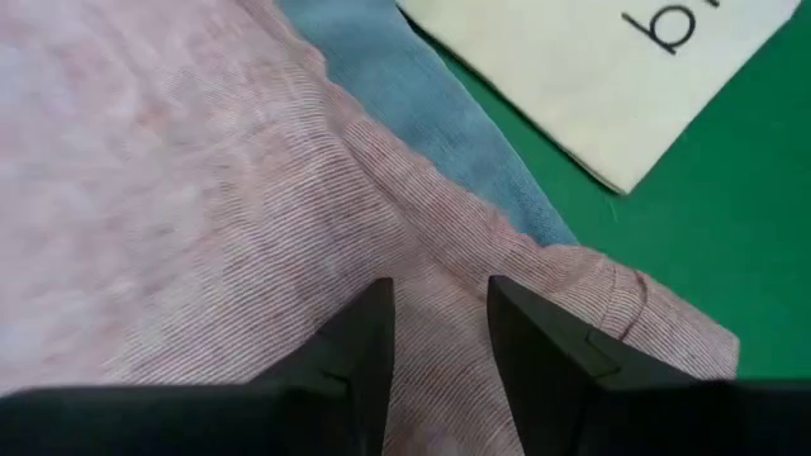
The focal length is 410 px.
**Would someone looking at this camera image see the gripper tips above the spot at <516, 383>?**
yes

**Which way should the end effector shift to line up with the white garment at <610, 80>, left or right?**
right

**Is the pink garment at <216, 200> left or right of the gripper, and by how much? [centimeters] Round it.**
left by 6 centimeters

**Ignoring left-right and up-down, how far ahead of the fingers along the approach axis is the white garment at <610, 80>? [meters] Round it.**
0.11 meters

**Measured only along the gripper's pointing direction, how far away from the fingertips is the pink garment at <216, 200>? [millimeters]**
13 millimeters

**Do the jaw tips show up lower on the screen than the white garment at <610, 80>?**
yes

